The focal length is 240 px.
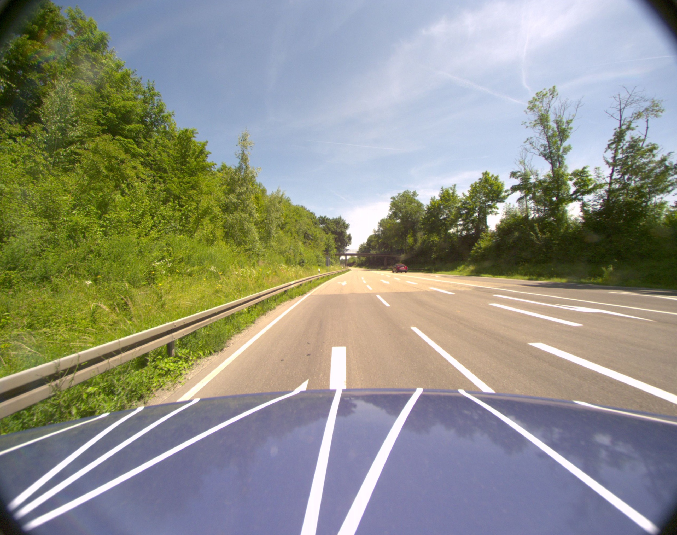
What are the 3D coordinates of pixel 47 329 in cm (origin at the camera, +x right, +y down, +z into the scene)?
(-588, 119, 479)

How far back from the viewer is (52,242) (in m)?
6.63

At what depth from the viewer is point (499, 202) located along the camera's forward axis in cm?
3635

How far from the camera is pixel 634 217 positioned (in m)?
17.0

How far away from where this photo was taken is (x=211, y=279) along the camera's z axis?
1232 centimetres

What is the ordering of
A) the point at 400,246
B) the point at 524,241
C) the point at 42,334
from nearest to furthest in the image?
the point at 42,334 → the point at 524,241 → the point at 400,246

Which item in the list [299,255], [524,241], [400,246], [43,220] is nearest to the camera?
[43,220]

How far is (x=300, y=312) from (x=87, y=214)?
805 cm

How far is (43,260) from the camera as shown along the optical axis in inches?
263

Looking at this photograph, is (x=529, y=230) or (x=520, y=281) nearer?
(x=520, y=281)

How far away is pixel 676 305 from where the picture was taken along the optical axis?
7.56 metres

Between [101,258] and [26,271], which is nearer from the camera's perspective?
[26,271]

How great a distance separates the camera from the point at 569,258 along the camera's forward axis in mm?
20513

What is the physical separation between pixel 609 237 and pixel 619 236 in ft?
6.77

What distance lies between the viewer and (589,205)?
1971 centimetres

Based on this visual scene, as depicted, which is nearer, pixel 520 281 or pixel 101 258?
pixel 101 258

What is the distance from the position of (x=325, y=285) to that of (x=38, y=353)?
53.5ft

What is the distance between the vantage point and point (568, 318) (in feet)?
21.4

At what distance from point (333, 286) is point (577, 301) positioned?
13.9 meters

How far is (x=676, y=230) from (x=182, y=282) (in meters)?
26.9

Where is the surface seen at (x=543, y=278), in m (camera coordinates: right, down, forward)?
(16.19, 0.66, 18.85)

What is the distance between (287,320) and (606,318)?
8801mm

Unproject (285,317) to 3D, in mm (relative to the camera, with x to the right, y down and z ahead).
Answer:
(-1835, 1572, 7982)
